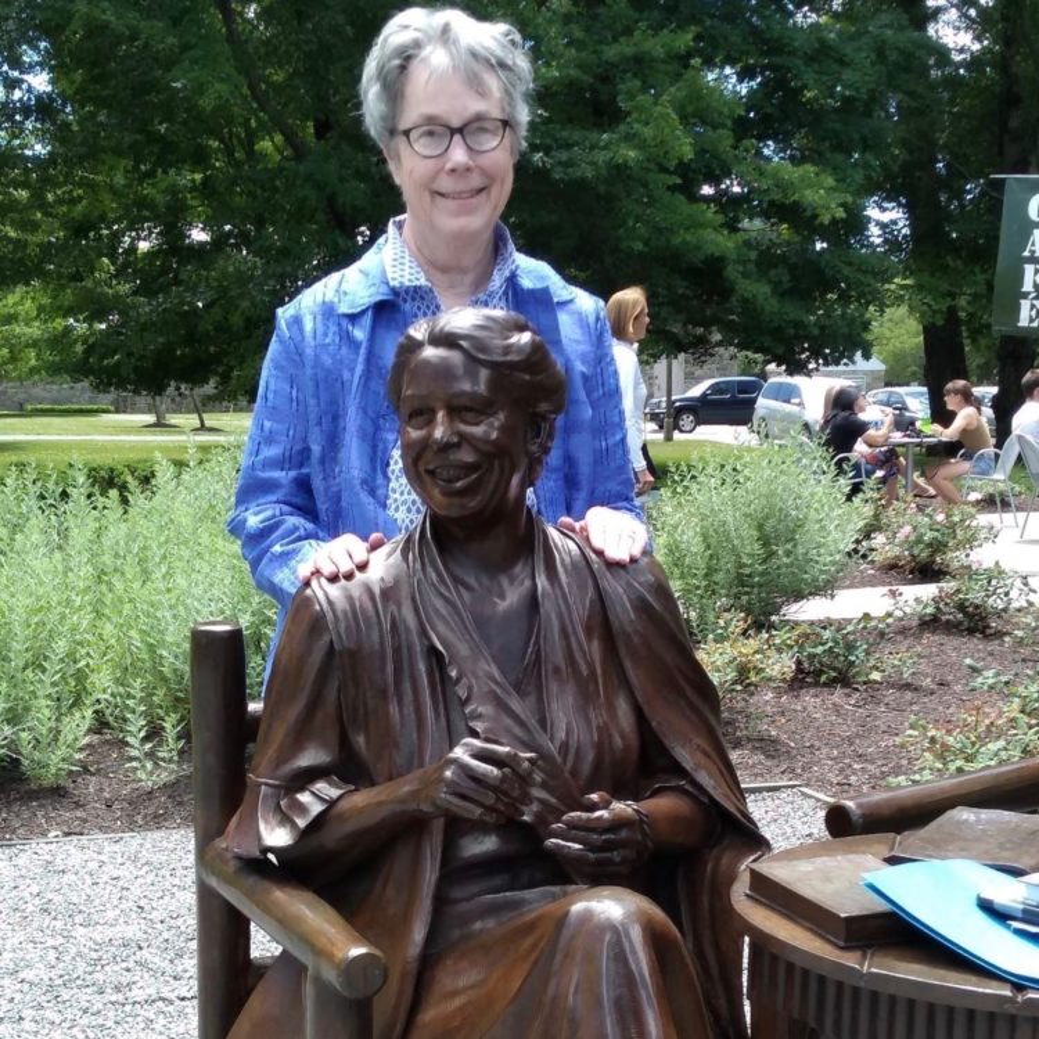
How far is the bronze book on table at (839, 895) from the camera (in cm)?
208.0
